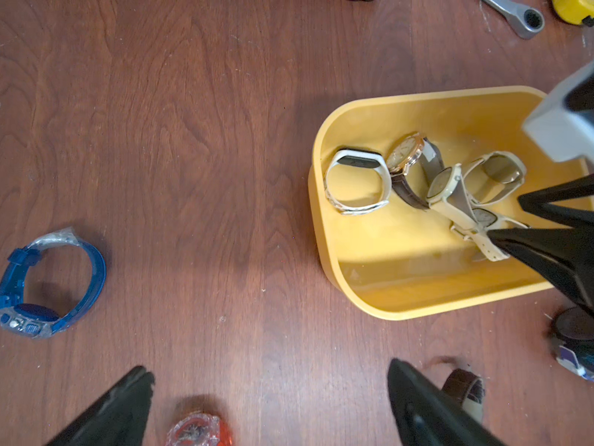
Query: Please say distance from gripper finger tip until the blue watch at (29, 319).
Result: 20.0 cm
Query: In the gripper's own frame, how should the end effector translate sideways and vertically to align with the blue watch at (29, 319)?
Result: left by 18.0 cm and down by 5.2 cm
